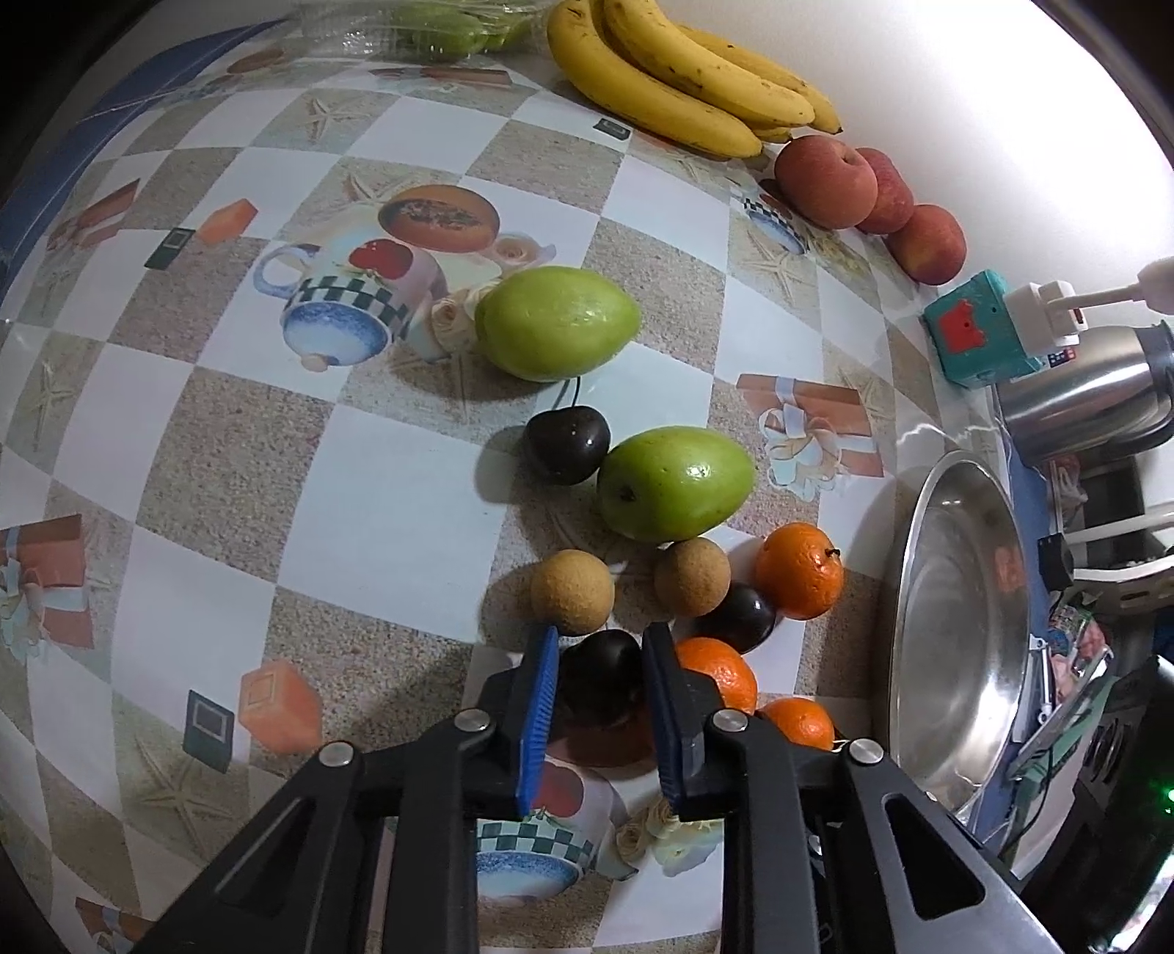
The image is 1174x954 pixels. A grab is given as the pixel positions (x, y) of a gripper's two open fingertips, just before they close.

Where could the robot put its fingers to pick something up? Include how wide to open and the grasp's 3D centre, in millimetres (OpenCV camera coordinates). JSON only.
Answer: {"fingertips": [[461, 308], [638, 373]], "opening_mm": 68, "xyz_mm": [-15, -62, 148]}

